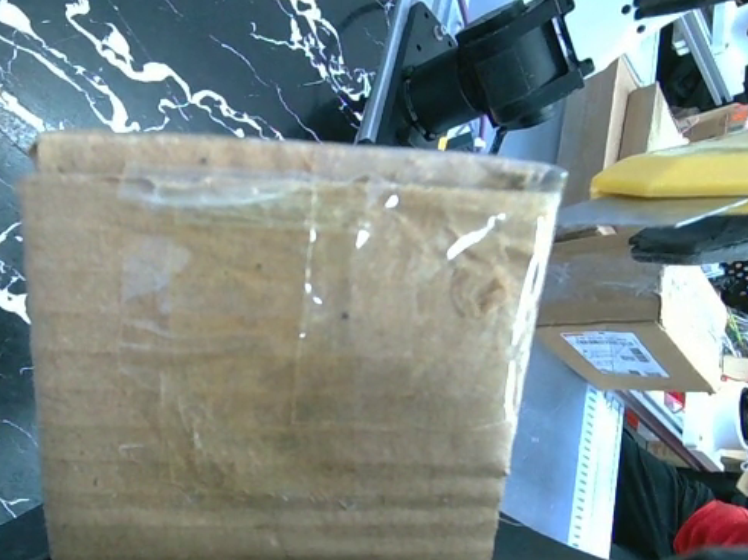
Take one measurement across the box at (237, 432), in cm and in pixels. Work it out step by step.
True size ≈ 5.5 cm
Opposite edges: (40, 429), (512, 438)
Size in pixels = √((512 - 40)² + (438 - 429)²) = 472 px
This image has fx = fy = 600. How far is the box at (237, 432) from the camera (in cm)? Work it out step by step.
Distance = focal length × true size / size in pixels = 600 × 5.5 / 472 = 7.0 cm
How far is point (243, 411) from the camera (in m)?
0.067
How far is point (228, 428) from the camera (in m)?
0.067
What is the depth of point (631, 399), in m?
0.825
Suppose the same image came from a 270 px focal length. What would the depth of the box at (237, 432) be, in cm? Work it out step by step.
Distance = focal length × true size / size in pixels = 270 × 5.5 / 472 = 3.1 cm
